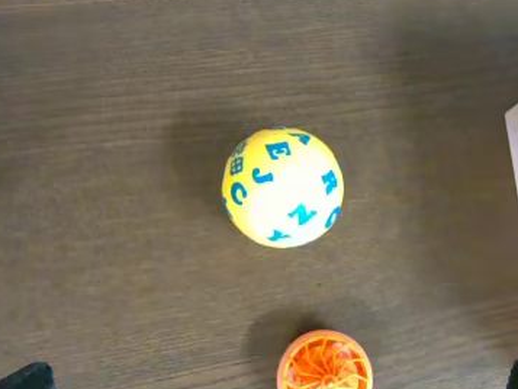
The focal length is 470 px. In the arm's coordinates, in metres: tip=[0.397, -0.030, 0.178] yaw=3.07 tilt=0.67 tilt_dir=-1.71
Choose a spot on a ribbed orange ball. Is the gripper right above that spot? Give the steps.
Ribbed orange ball: pixel (327, 379)
Spot straight below the gripper: (267, 344)
Offset right in the picture ~ 0.032 m
Offset up in the picture ~ -0.016 m
Picture right, in the arm's axes = (cos(yaw), sin(yaw)) = (cos(3.07), sin(3.07)) = (-0.997, 0.072)
Picture up, in the arm's axes = (-sin(yaw), cos(yaw)) = (-0.072, -0.997)
Move = offset right * picture right + offset up * picture up = 0.032 * (-0.997, 0.072) + (-0.016) * (-0.072, -0.997) = (-0.031, 0.018) m
Target = tip + move = (0.397, -0.030) + (-0.031, 0.018) = (0.366, -0.012) m
Distance to move = sqrt((-0.031)**2 + 0.018**2) = 0.036 m
Lined up (within 0.02 m)? 0.036 >= 0.02, so no
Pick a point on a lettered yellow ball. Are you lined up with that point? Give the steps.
Lettered yellow ball: pixel (282, 187)
Spot straight below the gripper: (267, 344)
Offset right in the picture ~ 0.004 m
Offset up in the picture ~ 0.078 m
Picture right, in the arm's axes = (cos(yaw), sin(yaw)) = (cos(3.07), sin(3.07)) = (-0.997, 0.072)
Picture up, in the arm's axes = (-sin(yaw), cos(yaw)) = (-0.072, -0.997)
Move = offset right * picture right + offset up * picture up = 0.004 * (-0.997, 0.072) + 0.078 * (-0.072, -0.997) = (-0.010, -0.077) m
Target = tip + move = (0.397, -0.030) + (-0.010, -0.077) = (0.387, -0.107) m
Distance to move = sqrt((-0.010)**2 + (-0.077)**2) = 0.078 m
Lined up (within 0.02 m)? 0.078 >= 0.02, so no
